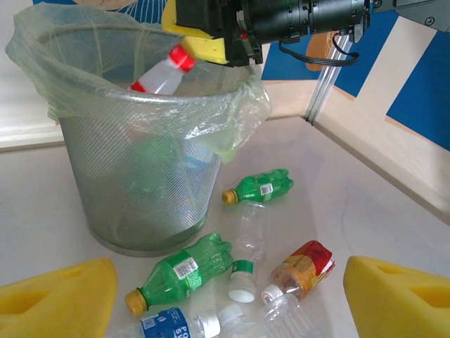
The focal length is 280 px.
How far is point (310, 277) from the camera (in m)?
0.404
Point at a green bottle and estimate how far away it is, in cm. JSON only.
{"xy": [263, 186], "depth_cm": 54.6}
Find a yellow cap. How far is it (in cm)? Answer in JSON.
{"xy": [135, 301], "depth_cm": 33.8}
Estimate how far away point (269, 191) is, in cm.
55.3
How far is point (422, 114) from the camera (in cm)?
73.3
